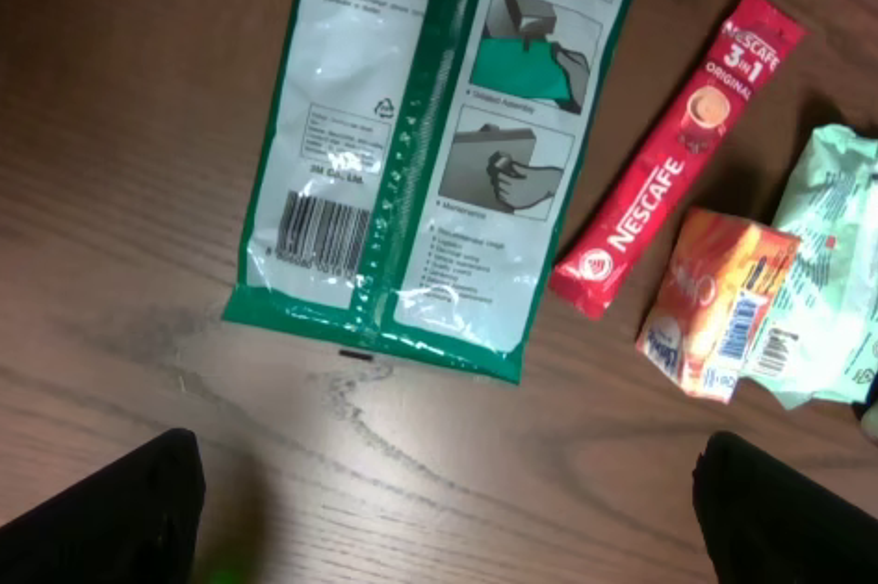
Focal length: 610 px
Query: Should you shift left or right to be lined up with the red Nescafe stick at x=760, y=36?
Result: Compared with the jaws, the red Nescafe stick at x=760, y=36 is off to the right.
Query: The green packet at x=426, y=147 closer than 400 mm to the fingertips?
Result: yes
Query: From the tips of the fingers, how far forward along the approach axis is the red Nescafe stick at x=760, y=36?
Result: To be level with the red Nescafe stick at x=760, y=36, the gripper must still advance 20.1 cm.
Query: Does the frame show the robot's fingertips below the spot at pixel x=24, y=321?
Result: Yes.
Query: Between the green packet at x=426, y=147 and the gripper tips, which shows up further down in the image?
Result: In the image, the gripper tips appear further down.
